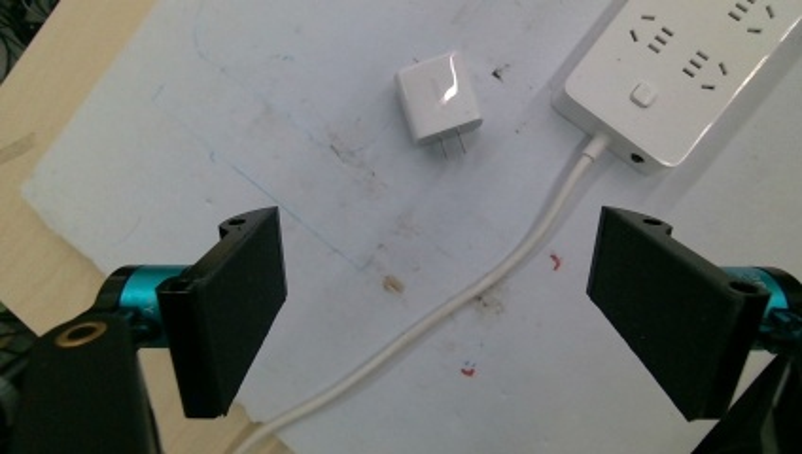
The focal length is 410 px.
Looking at this photo directly, which side of the picture is the power strip at (683,57) on, right or left?
right
To shift a zoomed-in viewing window from the power strip at (683,57) over to the white UGREEN charger at (435,91), would the window move right or left?
left
